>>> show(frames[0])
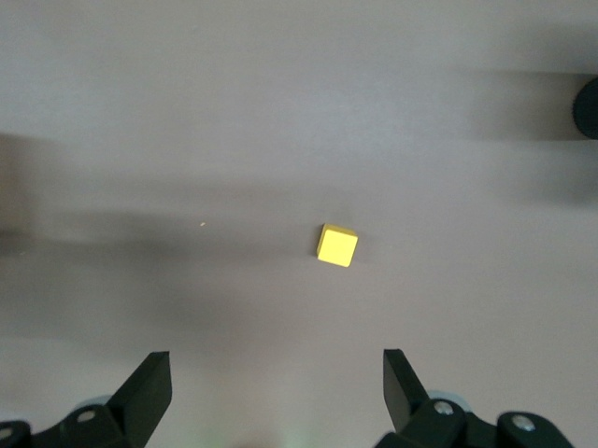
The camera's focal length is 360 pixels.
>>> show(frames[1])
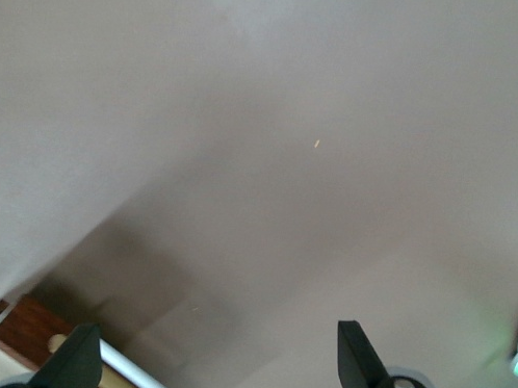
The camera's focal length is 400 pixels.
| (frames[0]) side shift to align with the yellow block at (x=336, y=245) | Right: 0.068 metres |
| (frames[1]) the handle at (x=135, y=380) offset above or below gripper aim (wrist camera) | Down: 0.213 metres |
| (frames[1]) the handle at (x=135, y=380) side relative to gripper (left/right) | Left |
